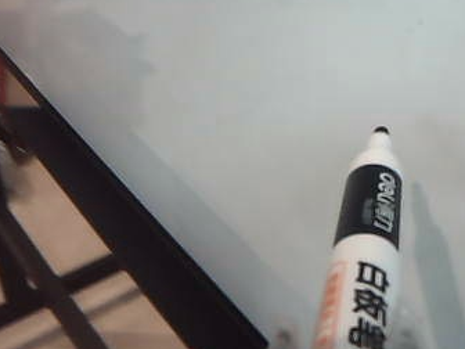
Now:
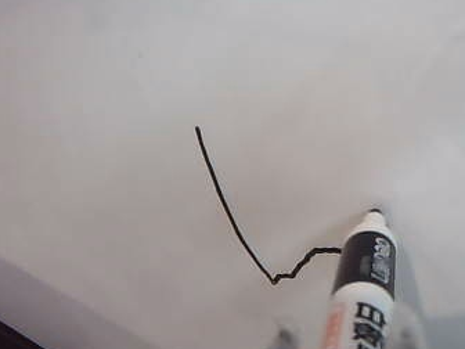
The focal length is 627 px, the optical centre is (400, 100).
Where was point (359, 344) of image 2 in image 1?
on the gripper
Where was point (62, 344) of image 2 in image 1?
[239, 287]
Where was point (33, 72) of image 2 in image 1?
[303, 22]
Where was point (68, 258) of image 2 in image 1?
[275, 208]
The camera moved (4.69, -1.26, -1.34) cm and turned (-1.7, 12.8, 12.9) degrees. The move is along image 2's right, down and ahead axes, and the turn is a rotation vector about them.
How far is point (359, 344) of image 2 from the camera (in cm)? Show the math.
Same point in image 1: it moves with the camera, so can't triangulate
Estimated depth ~ 10.7 cm
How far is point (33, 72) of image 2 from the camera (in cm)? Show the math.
Same point in image 1: (303, 22)
Lens distortion: small
With the camera's turn undone = (303, 22) rotated by (1.7, -12.8, -12.9) degrees = (134, 39)
Disparity in x = 134 - 33 = 101 px
Pixels from centre = 134 - 400 = -266 px
Depth = (focal length * move right - pixels from centre * move ahead) / disparity = (627 * 4.69 - (-266) * (-1.34)) / 101 = (2940.63 - 356.44) / 101 = 2584.19 / 101 = 25.6 cm
